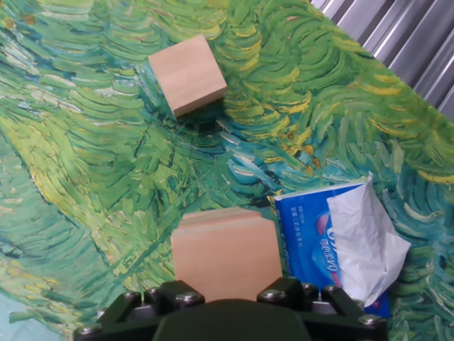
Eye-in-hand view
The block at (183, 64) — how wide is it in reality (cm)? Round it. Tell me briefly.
To fit around the block at (183, 64), the fingers should spread 6 cm.

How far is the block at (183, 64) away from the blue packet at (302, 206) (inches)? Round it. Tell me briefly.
From the block at (183, 64) to the blue packet at (302, 206) it is 7 in.

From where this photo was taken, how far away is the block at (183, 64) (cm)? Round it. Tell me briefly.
Along the camera's viewing axis, the block at (183, 64) is 43 cm out.

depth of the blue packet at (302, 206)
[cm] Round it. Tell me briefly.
The blue packet at (302, 206) has a depth from the camera of 44 cm.

